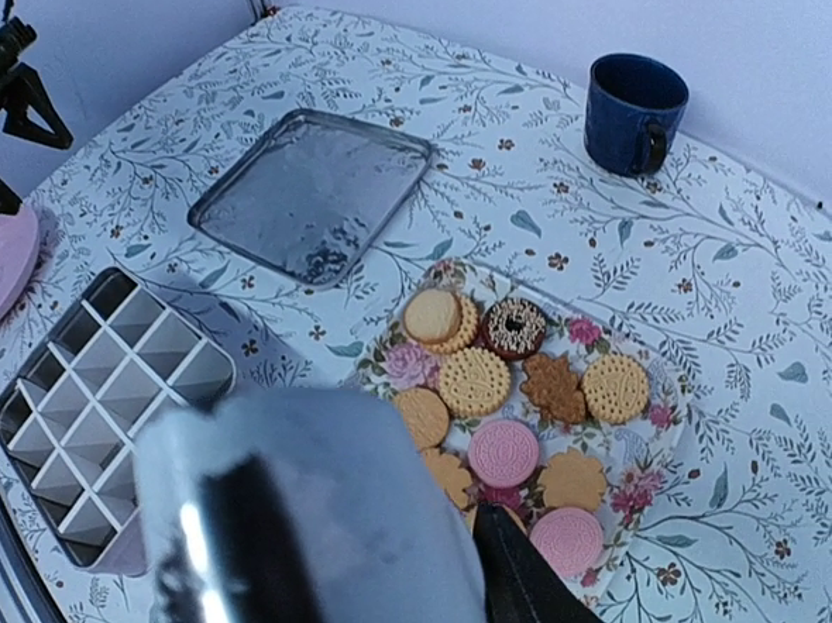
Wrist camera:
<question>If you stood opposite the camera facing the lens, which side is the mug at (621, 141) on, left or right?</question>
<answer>Left.</answer>
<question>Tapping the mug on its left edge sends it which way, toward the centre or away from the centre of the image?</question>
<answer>Away from the centre.</answer>
